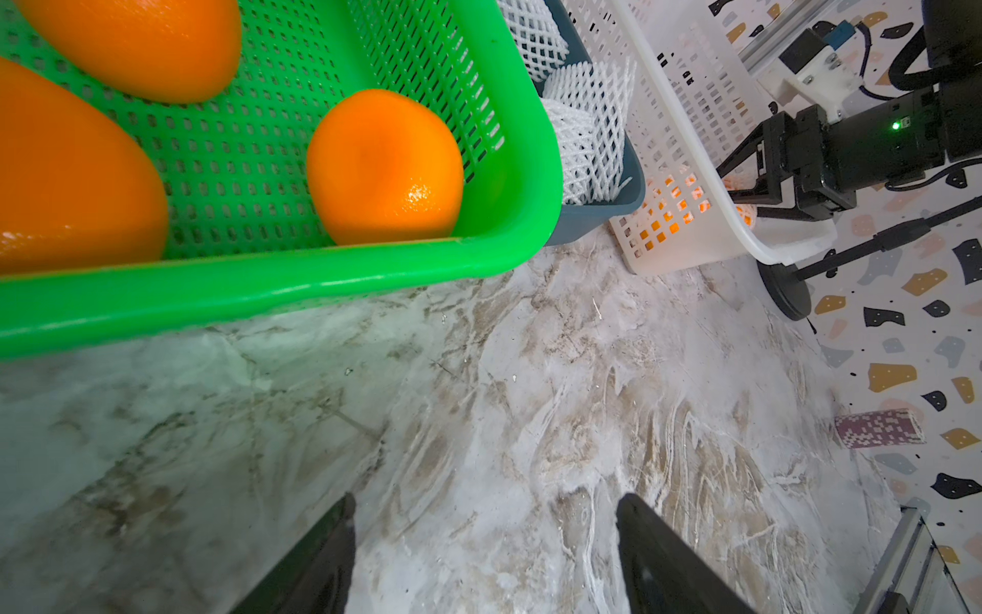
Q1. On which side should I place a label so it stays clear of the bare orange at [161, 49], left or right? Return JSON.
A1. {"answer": "right"}

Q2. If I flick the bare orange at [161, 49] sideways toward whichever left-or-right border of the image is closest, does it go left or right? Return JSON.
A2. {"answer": "left"}

